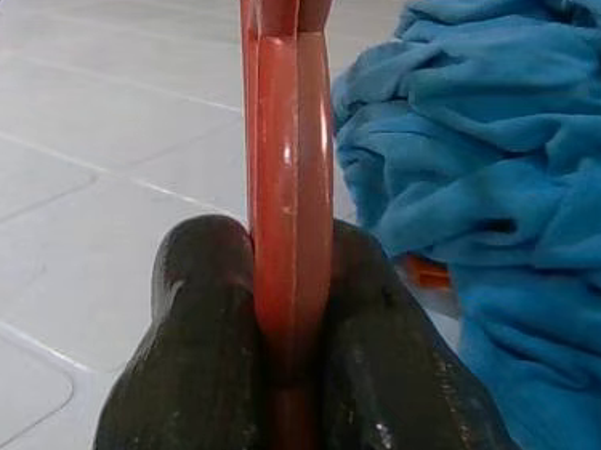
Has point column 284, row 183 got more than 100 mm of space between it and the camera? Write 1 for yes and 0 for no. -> 0
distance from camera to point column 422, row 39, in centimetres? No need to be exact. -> About 25 cm.
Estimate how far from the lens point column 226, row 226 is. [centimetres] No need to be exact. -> About 8 cm.
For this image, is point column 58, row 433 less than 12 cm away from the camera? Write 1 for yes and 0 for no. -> 0
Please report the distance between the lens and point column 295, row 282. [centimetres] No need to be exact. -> About 7 cm.
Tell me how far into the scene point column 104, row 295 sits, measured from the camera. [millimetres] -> About 234 mm.
